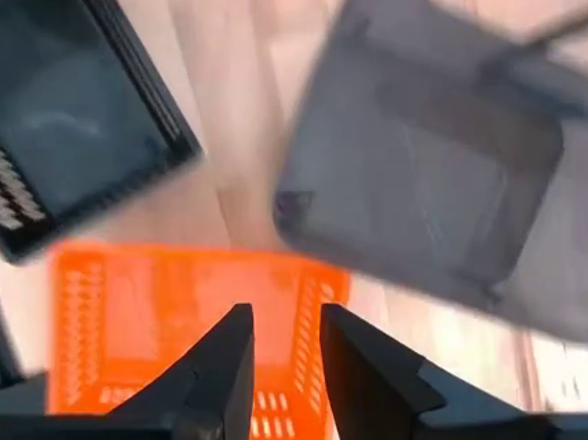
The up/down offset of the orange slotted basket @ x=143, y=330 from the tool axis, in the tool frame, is 97 millimeters down.
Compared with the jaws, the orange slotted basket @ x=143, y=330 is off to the left.
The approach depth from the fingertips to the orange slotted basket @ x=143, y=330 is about 153 millimeters.
